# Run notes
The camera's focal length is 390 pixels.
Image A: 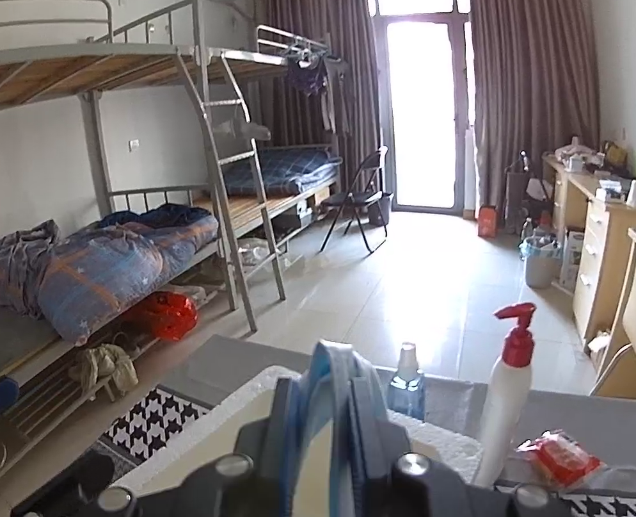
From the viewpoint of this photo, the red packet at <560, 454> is thirty-two centimetres away.
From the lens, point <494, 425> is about twenty-nine centimetres away.
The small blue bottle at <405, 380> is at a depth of thirty-eight centimetres.
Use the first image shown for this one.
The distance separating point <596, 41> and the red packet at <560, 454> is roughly three hundred seventy-four centimetres.
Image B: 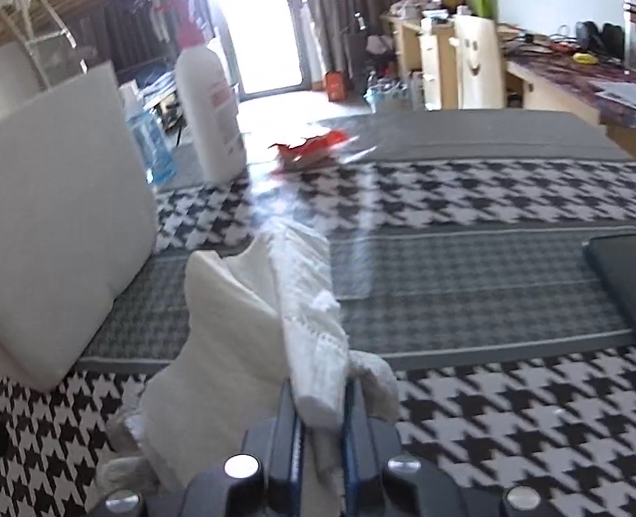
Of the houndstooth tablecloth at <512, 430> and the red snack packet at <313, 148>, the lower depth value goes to the houndstooth tablecloth.
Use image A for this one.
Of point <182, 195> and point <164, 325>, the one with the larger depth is point <182, 195>.
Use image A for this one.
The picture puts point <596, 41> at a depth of two hundred forty-three centimetres.
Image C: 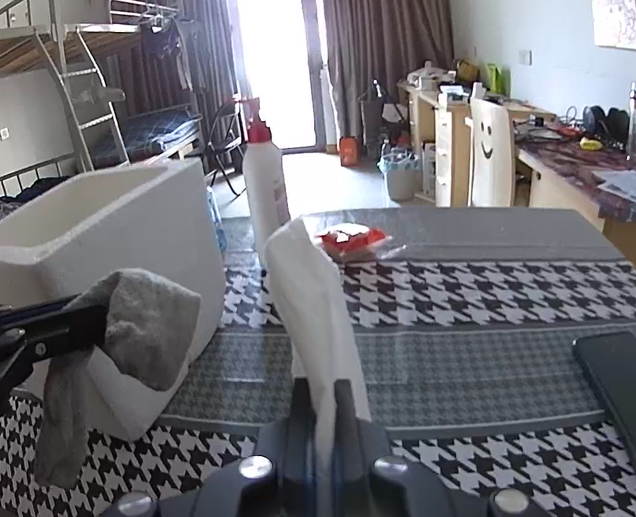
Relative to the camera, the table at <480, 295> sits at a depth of thirty-eight centimetres.
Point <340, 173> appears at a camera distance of three hundred twenty-four centimetres.
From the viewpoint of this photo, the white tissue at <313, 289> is thirteen centimetres away.
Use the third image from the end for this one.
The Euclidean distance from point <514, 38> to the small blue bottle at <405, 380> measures three hundred fifty-eight centimetres.
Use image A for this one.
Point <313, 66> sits two hundred seventy-two centimetres from the camera.
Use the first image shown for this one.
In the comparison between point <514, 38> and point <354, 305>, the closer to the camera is point <354, 305>.
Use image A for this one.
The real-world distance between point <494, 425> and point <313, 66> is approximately two hundred ninety-one centimetres.
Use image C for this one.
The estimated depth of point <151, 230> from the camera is twenty-six centimetres.
